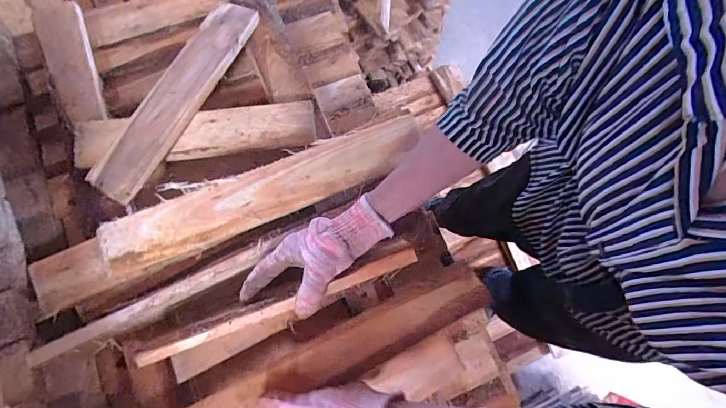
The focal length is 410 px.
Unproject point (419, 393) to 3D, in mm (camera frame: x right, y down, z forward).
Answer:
(69, 232, 507)

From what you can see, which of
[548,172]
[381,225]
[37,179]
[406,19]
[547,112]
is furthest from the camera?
[406,19]

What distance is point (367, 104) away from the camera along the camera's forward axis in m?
0.655

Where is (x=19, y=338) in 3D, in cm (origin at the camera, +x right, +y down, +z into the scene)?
(-39.7, 15.6, 47.9)

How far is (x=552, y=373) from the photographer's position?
2.046 metres

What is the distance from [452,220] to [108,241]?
1.826 feet

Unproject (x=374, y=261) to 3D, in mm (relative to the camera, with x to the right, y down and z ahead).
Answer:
(13, 65, 467)

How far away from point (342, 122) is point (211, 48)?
22.3 cm

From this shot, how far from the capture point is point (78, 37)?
611 millimetres

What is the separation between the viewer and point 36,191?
2.005ft

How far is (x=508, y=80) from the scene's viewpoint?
1.246ft

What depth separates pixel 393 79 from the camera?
1.754 metres

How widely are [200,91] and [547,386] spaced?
2.117 metres

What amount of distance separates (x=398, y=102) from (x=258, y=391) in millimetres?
1129

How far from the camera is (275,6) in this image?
27.12 inches

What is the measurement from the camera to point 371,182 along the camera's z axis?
525mm

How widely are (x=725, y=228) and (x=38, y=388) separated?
65.8cm

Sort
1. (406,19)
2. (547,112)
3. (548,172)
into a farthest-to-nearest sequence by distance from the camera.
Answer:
(406,19) > (548,172) > (547,112)

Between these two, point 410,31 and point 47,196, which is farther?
point 410,31

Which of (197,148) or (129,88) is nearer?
(197,148)

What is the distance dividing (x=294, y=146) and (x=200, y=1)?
0.340m

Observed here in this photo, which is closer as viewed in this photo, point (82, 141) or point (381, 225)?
point (381, 225)

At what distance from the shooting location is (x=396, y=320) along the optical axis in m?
0.495
